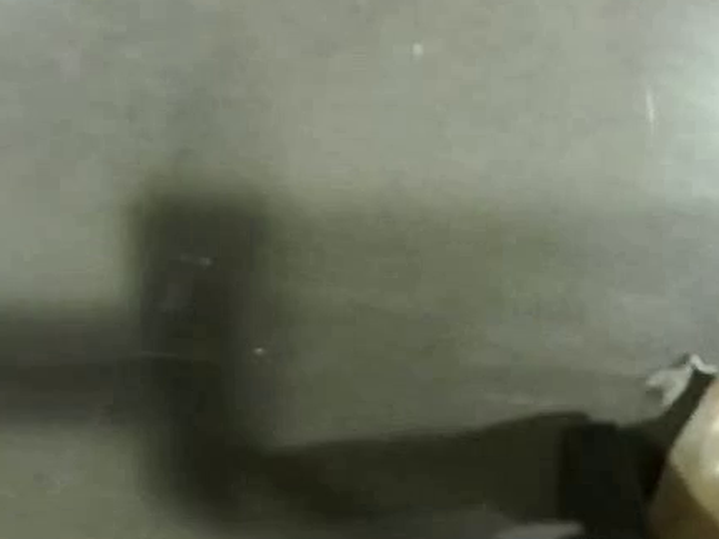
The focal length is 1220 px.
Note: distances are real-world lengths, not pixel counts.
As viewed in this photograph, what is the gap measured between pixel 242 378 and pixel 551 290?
0.144 ft

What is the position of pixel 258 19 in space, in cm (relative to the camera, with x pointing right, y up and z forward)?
(-1.2, 3.1, 15.9)

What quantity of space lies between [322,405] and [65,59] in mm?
54

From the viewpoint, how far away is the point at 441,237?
165 mm

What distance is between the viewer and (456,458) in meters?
0.170

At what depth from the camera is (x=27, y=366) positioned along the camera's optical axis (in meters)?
0.163

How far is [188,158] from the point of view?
16.1 cm

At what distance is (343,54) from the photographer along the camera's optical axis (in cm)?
16.1

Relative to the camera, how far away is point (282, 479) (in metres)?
0.168

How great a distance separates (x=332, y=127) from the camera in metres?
0.162

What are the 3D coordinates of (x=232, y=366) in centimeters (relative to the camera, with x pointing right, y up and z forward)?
(-1.7, -1.3, 16.5)

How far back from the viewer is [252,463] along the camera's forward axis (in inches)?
6.60

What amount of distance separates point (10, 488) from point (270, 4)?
0.071 m

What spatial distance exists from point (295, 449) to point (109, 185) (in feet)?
0.139

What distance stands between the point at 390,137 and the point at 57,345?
5.1 cm

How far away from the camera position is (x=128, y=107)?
0.522 feet

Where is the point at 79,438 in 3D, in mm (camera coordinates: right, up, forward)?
(-37, -23, 165)

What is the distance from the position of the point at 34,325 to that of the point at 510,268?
63 mm
